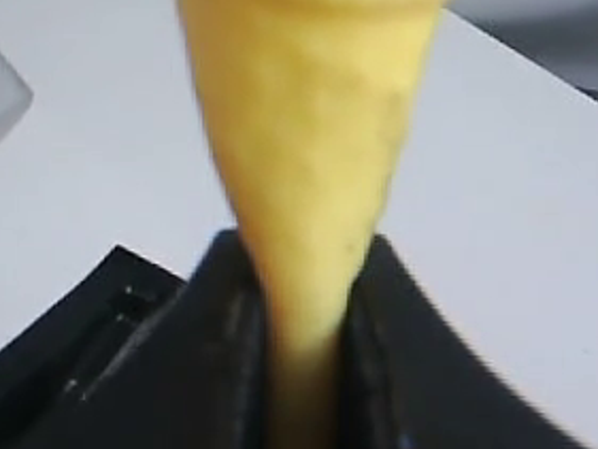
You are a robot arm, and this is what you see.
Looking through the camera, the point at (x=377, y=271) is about 11 cm away.
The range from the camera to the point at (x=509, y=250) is 69 cm.
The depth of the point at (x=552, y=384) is 61 cm.
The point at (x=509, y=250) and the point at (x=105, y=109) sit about 33 cm from each other.
